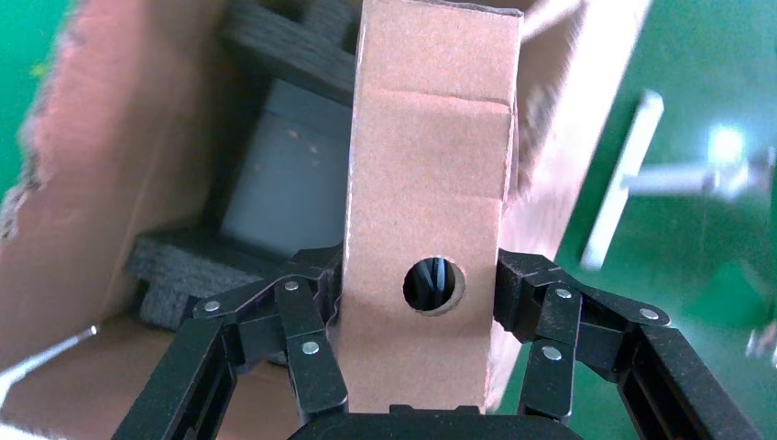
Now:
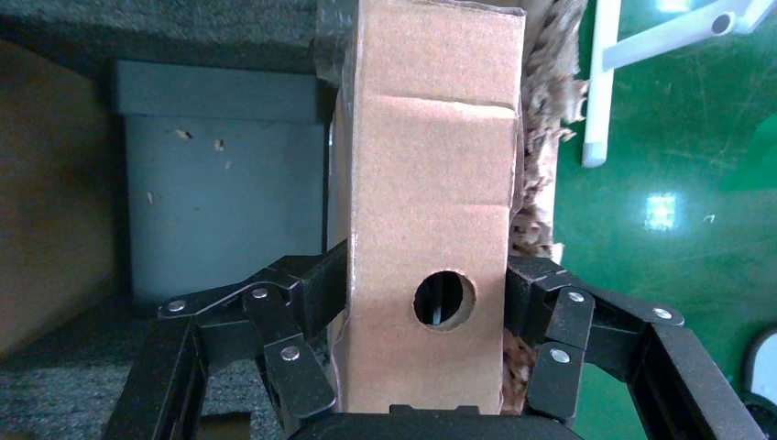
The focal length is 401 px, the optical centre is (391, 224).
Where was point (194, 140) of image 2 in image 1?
[300, 140]
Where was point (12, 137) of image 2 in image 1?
[202, 104]
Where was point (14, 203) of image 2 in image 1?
[186, 143]
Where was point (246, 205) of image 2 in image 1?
[316, 194]
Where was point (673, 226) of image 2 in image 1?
hidden
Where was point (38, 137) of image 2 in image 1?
[211, 107]
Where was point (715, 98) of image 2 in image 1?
[712, 246]
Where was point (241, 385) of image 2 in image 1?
hidden
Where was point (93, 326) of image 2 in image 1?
[190, 237]
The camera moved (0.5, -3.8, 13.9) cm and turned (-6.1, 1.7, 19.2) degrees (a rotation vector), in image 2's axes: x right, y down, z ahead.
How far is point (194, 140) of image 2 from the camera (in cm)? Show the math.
Same point in image 1: (300, 140)
Lens distortion: small
With the camera's turn undone = (300, 140) rotated by (6.1, -1.7, -19.2) degrees = (255, 132)
Disparity in x = 255 - 194 = 61 px
Pixels from centre = 255 - 391 = -136 px
Depth = (focal length * move right - pixels from centre * move ahead) / disparity = (401 * 0.5 - (-136) * 13.9) / 61 = (200.5 - (-1890.4)) / 61 = 2090.9 / 61 = 34.3 cm
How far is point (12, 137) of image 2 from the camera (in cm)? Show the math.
Same point in image 1: (202, 104)
Lens distortion: small
With the camera's turn undone = (202, 104) rotated by (6.1, -1.7, -19.2) degrees = (144, 130)
Disparity in x = 144 - 12 = 132 px
Pixels from centre = 144 - 391 = -247 px
Depth = (focal length * move right - pixels from centre * move ahead) / disparity = (401 * 0.5 - (-247) * 13.9) / 132 = (200.5 - (-3433.3)) / 132 = 3633.8 / 132 = 27.5 cm
